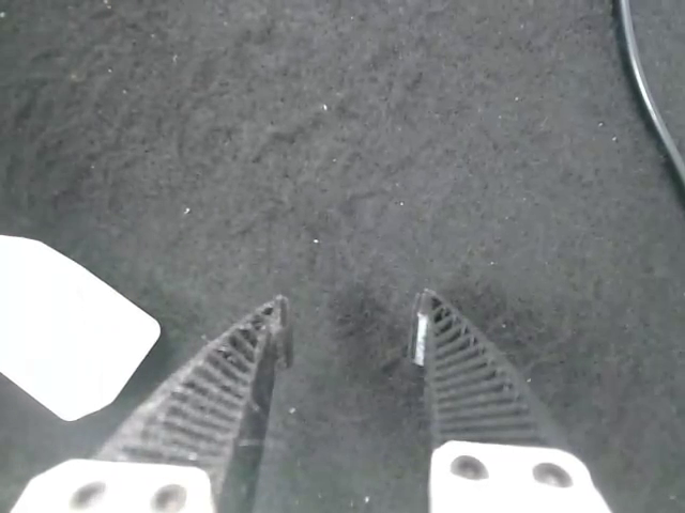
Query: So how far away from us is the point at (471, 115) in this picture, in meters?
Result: 0.145 m
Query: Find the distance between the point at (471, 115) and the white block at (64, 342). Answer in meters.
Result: 0.137 m
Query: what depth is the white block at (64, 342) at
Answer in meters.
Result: 0.142 m
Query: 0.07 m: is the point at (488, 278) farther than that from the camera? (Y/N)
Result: Y
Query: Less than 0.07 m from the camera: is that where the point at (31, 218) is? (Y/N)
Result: N
